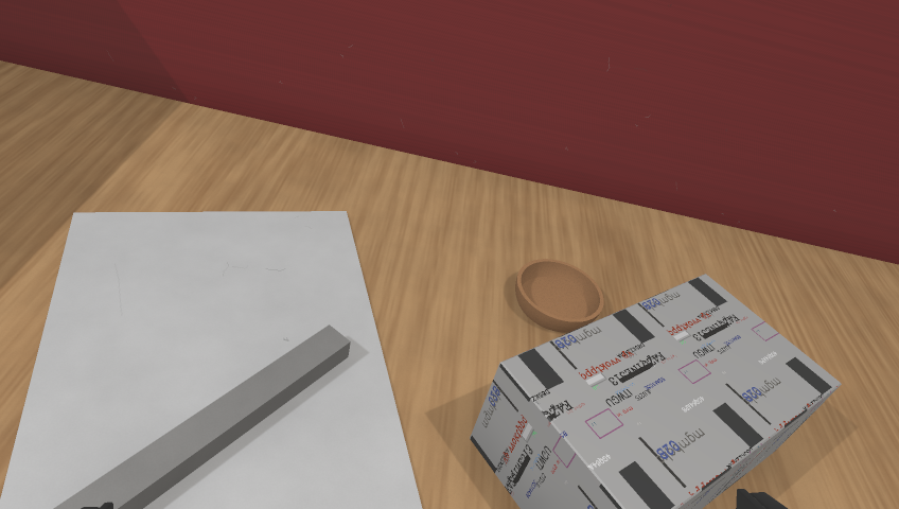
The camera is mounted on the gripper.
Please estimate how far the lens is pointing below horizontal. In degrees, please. 39°.
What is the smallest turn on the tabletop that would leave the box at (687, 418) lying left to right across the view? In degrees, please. 34°.
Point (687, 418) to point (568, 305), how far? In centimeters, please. 17.2cm.
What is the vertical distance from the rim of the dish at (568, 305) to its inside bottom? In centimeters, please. 1.4cm.
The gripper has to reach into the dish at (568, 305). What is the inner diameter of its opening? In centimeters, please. 6.5cm.
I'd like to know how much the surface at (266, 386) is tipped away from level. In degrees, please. 0°.
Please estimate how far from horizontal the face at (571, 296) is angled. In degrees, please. 0°.
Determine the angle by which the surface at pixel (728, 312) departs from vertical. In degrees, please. 90°.
